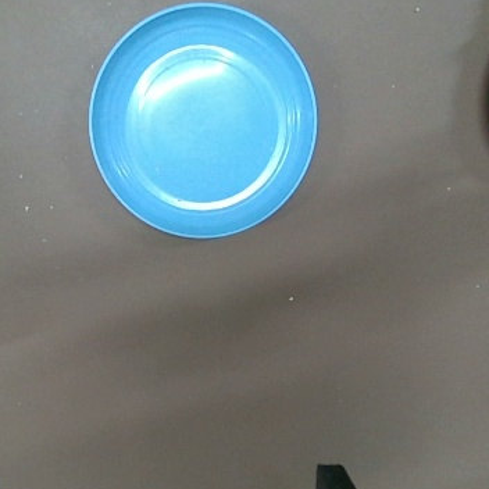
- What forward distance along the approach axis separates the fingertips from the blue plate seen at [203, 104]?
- 33.2 cm
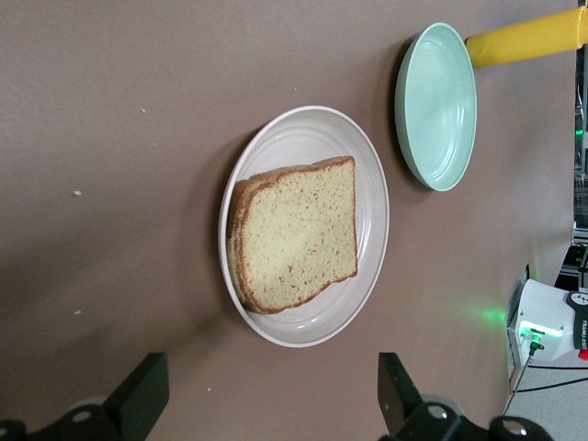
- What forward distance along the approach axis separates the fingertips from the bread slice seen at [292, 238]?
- 11.7 cm
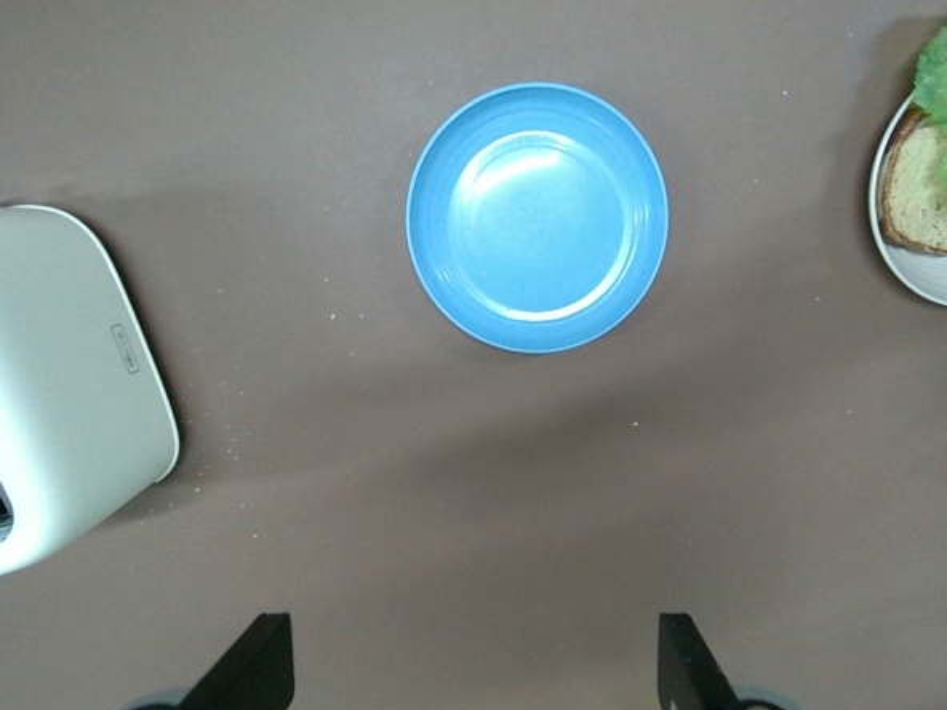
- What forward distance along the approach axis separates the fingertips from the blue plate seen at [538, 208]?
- 33.4 cm
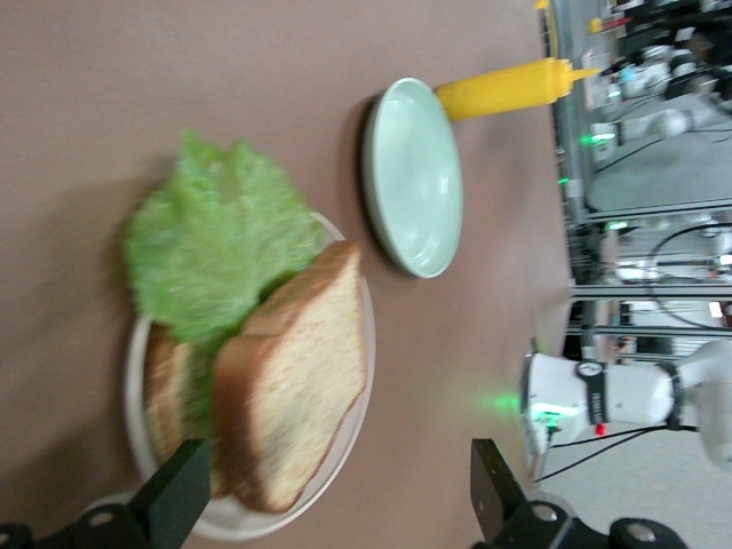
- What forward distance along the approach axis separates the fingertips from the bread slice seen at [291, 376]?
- 5.8 cm
